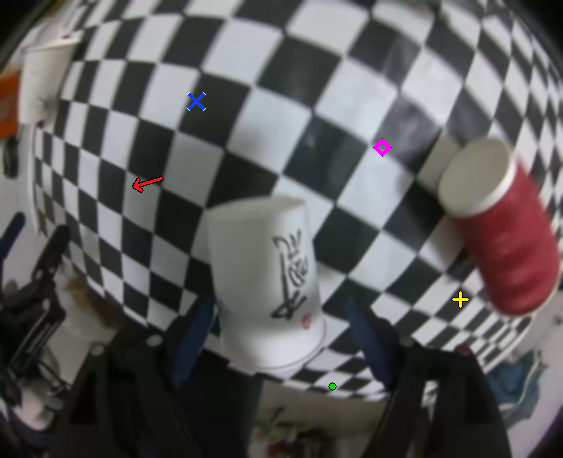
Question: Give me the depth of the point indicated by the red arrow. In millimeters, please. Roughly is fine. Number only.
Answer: 136

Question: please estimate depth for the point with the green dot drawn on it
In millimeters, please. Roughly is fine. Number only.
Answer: 249

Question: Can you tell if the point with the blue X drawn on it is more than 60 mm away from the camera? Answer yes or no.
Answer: Yes.

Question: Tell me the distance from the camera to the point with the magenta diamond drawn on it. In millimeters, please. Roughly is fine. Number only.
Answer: 110

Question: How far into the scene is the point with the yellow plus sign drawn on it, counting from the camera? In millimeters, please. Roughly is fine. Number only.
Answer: 160

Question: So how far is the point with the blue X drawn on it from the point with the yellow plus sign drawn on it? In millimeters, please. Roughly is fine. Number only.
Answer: 285

